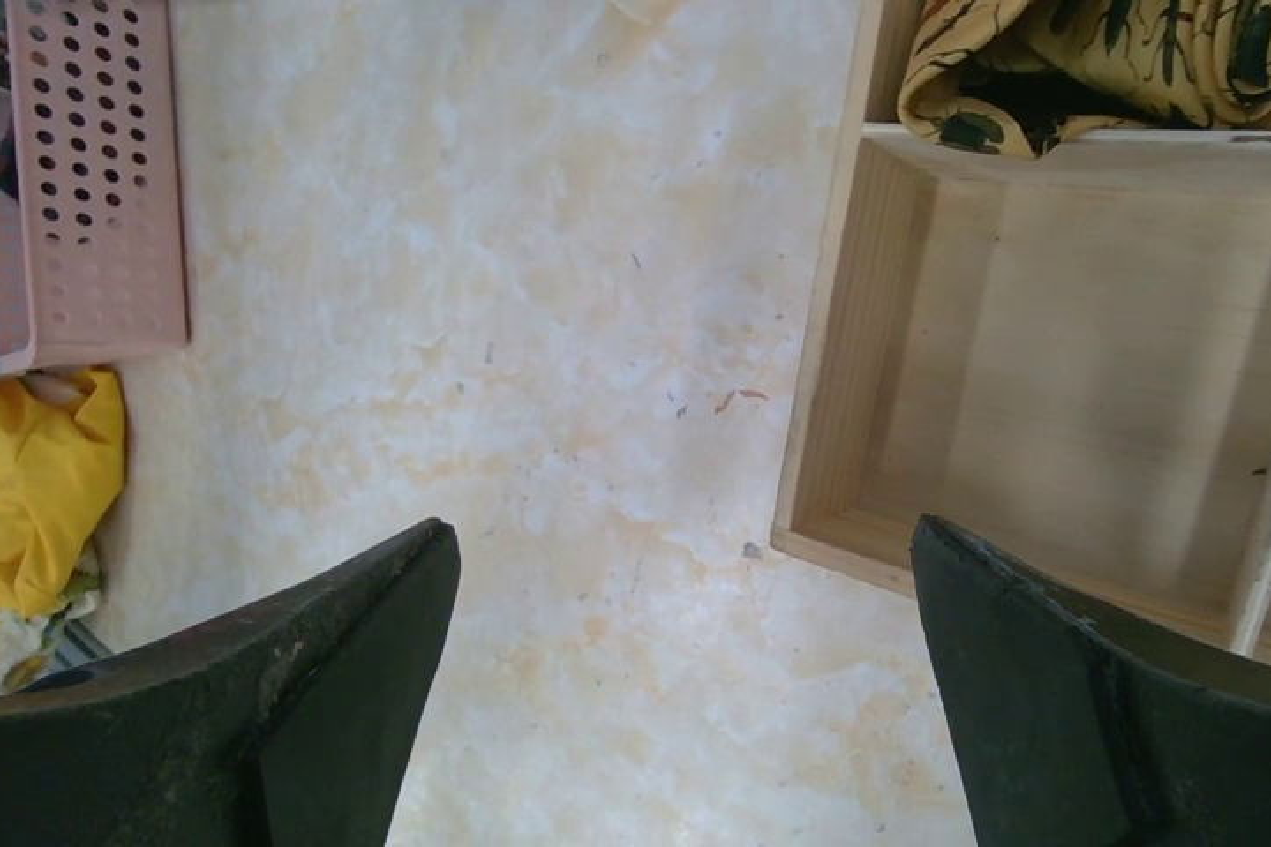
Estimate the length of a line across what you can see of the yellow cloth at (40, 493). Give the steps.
Actual size ≈ 15.2 cm
Endpoints: (40, 403), (40, 614)
Apparent size = 614 − 403 = 211 px
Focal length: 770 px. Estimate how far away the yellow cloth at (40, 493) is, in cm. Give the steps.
Distance = focal length × actual size / apparent size = 770 × 15.2 / 211 = 55.5 cm
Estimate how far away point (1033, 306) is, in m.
0.216
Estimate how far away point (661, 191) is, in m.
0.288
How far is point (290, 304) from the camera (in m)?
0.434
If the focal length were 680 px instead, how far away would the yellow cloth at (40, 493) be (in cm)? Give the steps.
Distance = focal length × actual size / apparent size = 680 × 15.2 / 211 = 49.0 cm
